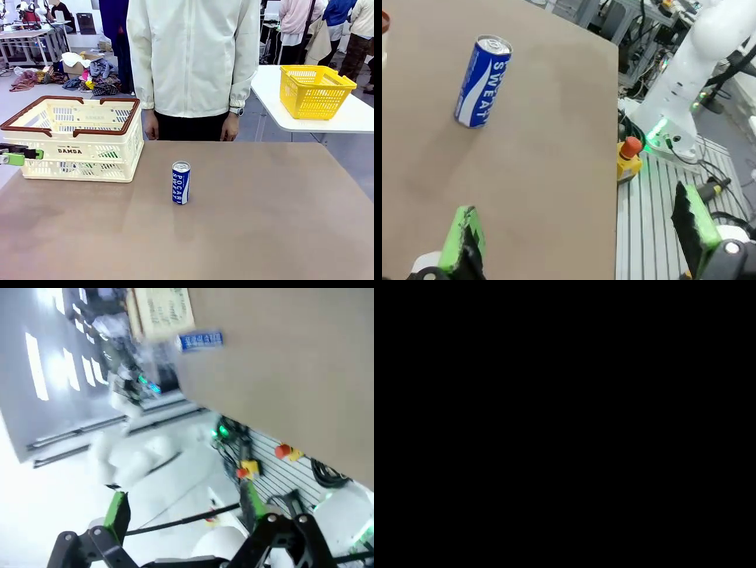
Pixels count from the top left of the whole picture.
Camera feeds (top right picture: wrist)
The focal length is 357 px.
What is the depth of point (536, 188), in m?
0.485
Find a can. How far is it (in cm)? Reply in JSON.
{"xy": [482, 82], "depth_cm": 48.3}
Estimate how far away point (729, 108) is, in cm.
348.5
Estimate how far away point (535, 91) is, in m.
0.674
